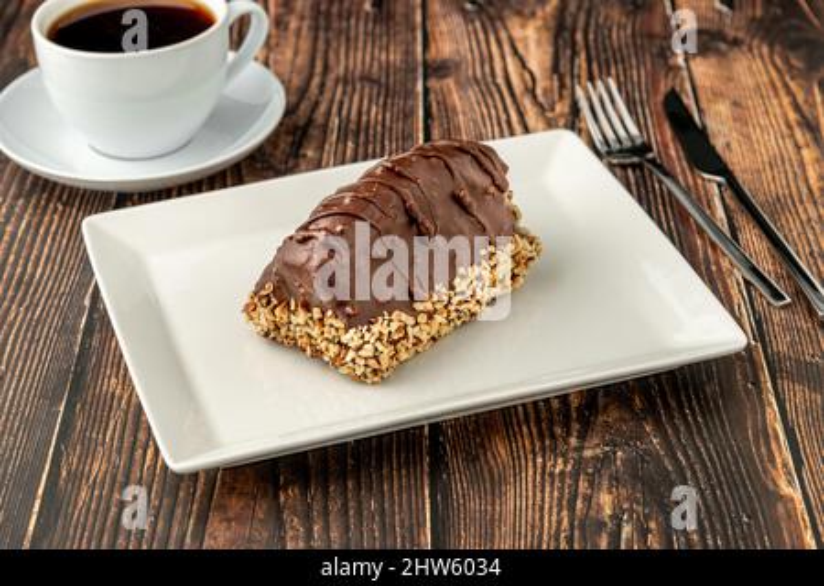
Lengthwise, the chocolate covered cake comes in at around 11.8 cm.
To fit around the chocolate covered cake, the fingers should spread 7.3 cm.
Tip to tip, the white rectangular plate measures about 24.9 cm.
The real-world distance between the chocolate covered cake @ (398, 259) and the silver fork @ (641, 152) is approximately 21.8 cm.
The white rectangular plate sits 74.0 cm from the camera.
